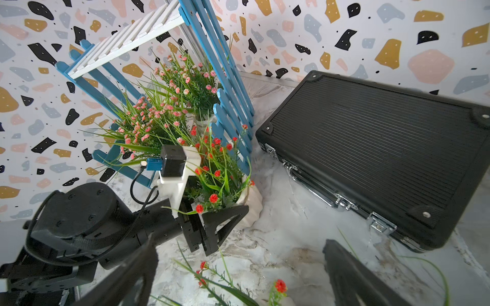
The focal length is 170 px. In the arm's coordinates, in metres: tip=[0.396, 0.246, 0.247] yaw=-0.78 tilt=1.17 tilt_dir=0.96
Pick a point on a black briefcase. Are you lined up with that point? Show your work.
Black briefcase: at (385, 149)
Spot straight below the gripper: (297, 280)
Gap right in the picture: about 0.161 m
Gap up in the picture: about 0.141 m
Picture right, in the arm's axes = (cos(yaw), sin(yaw)) = (cos(-0.78), sin(-0.78)) = (0.711, -0.703)
Picture up, in the arm's axes = (-sin(yaw), cos(yaw)) = (0.703, 0.711)
Move = gap right * picture right + gap up * picture up = 0.161 * (0.711, -0.703) + 0.141 * (0.703, 0.711) = (0.214, -0.013) m
New position = tip + move = (0.396, 0.246) + (0.214, -0.013) = (0.610, 0.233) m
Length of the move = sqrt(0.214^2 + (-0.013)^2) = 0.214 m
Lined up (within 0.02 m)? 0.214 >= 0.02, so no
